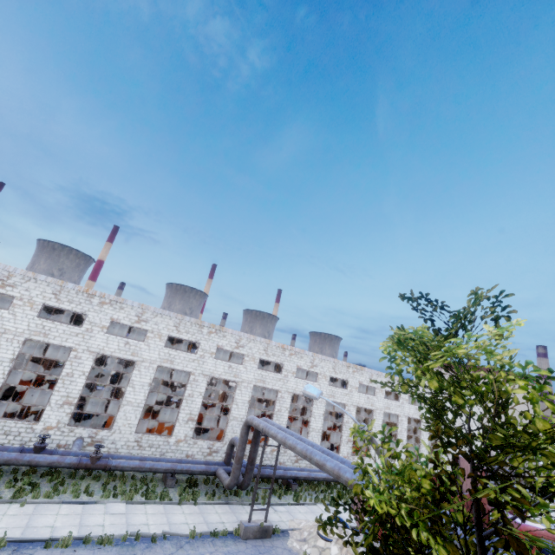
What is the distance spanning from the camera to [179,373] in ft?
191

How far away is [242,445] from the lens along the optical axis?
59.3 feet

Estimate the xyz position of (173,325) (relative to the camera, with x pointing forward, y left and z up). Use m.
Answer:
(24.23, 9.05, -4.20)

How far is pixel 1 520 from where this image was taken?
38.7 ft

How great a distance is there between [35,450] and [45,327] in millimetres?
8004

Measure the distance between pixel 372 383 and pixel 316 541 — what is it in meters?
21.5

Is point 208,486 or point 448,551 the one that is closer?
point 448,551

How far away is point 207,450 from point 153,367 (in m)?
8.49

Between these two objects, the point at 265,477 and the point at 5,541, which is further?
the point at 265,477

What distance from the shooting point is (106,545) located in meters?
11.7

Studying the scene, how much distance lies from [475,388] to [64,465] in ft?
69.0

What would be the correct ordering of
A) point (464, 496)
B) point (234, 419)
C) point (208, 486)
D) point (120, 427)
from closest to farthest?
point (464, 496) → point (208, 486) → point (120, 427) → point (234, 419)

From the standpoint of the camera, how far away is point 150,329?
76.4ft

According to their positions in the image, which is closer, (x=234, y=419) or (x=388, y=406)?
(x=234, y=419)

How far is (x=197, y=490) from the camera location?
60.8 ft

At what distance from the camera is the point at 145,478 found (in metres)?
17.9

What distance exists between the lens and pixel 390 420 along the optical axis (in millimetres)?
46531

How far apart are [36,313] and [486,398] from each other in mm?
25778

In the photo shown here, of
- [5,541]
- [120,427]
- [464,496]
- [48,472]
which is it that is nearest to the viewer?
[464,496]

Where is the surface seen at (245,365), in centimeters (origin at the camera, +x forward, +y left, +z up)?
(2669, 304, -846)

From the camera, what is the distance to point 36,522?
12.2 meters

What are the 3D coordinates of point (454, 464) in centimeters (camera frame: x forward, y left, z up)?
(379, -242, -255)

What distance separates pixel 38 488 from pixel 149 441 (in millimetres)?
8437
